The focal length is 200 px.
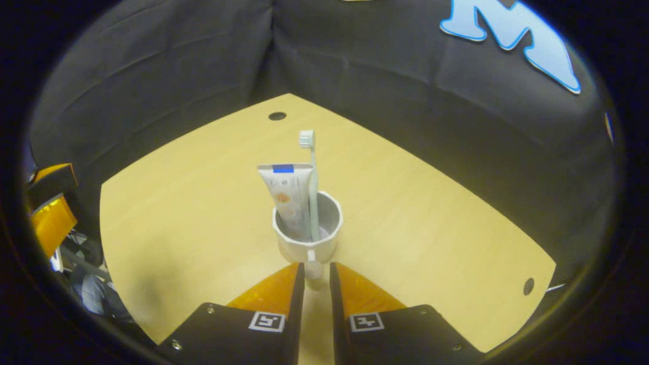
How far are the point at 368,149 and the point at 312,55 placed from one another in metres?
0.544

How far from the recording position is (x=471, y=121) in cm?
43.6

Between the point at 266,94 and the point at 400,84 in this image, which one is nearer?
the point at 400,84

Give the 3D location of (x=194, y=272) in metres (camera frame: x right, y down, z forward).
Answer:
(-0.202, 0.158, 0.238)

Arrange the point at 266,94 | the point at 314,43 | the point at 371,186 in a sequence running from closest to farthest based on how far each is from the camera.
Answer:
the point at 371,186 < the point at 314,43 < the point at 266,94

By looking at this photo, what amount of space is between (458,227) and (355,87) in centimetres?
58.1

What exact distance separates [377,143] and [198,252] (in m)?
0.469

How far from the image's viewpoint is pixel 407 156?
462 millimetres

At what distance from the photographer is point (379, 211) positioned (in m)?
0.350

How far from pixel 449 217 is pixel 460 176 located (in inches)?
10.44

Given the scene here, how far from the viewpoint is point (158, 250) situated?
251 mm

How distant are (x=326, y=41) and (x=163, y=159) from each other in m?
0.711

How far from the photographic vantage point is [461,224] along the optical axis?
33.5 cm

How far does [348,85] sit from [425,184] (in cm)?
47.9

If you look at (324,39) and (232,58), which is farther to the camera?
(232,58)

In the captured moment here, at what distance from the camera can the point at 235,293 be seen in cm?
22.5

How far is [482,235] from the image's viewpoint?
316mm

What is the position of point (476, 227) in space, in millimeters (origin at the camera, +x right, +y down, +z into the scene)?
(323, 103, 331)

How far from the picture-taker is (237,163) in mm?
415

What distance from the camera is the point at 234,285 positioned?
0.774 ft

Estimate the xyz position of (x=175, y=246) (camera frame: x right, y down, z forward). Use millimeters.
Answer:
(-257, 123, 265)

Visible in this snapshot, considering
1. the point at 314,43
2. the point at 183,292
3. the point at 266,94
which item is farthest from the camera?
the point at 266,94
